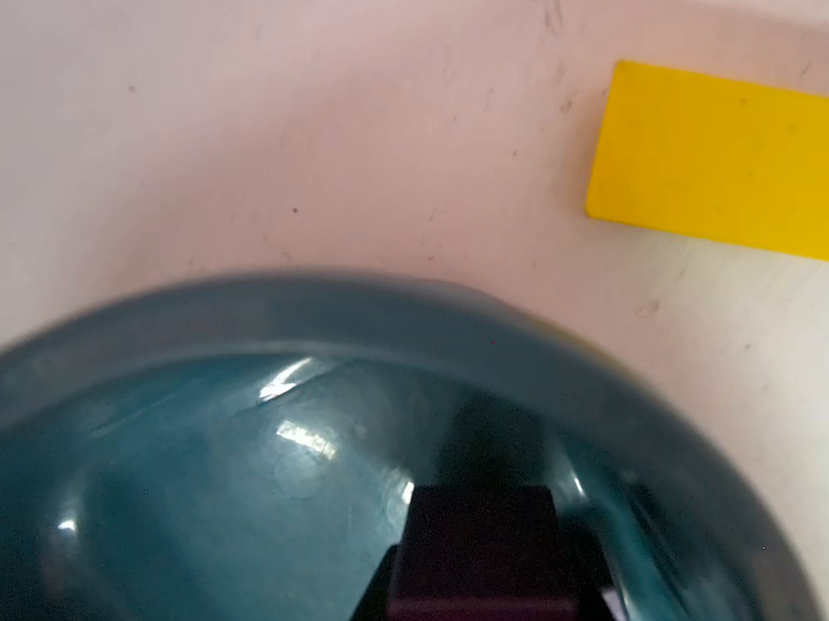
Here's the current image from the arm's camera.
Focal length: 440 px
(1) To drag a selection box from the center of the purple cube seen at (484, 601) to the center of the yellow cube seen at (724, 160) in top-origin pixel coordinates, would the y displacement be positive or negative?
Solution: Negative
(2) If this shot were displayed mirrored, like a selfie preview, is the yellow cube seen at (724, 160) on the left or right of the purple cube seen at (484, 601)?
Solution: Left
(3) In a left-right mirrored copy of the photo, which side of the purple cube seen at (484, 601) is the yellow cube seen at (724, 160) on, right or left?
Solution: Left
